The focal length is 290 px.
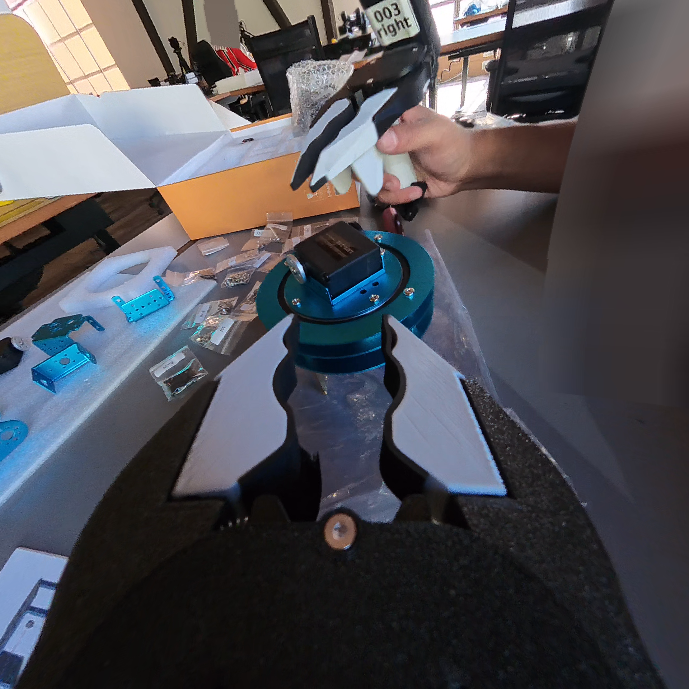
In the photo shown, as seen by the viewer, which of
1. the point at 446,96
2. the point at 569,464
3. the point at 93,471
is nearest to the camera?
the point at 569,464

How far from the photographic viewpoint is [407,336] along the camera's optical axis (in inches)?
4.52

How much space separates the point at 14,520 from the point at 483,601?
31.7 cm

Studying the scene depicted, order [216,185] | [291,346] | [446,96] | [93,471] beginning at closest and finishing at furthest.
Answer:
[291,346] → [93,471] → [216,185] → [446,96]

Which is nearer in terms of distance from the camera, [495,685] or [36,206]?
[495,685]

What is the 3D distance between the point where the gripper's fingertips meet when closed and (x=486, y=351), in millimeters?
130

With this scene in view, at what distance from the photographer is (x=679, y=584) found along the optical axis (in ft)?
0.406

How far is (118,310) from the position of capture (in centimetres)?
36.6

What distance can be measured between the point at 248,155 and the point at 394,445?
0.594 meters

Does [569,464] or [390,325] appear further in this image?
[569,464]

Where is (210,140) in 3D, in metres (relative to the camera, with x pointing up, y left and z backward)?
(0.419, 0.276, -0.593)

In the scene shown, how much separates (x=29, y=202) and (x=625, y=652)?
4.856 ft

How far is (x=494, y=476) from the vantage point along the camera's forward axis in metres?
0.065

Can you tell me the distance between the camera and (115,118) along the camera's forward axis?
0.633 metres

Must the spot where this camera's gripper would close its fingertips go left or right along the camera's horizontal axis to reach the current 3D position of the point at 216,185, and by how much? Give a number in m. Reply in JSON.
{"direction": "left", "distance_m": 0.183}

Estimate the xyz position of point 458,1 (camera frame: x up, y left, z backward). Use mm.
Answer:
(4647, -1538, -3914)

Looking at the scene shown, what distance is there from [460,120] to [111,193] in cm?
520.1

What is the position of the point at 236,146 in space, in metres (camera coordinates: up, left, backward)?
(0.400, 0.218, -0.584)

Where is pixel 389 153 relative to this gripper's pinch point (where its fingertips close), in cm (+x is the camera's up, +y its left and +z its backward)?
(15.5, -4.0, -10.2)

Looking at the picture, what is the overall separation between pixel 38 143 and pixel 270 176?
1.010 feet

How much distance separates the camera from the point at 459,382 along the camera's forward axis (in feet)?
0.301

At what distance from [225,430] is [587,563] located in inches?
3.13

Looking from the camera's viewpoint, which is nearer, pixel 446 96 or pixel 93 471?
pixel 93 471

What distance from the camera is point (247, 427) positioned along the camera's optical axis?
7.6 cm

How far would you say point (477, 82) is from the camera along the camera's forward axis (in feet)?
12.858

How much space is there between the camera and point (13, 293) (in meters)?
1.309

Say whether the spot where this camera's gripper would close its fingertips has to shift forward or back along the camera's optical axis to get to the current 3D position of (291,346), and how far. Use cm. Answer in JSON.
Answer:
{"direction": "back", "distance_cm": 3.8}
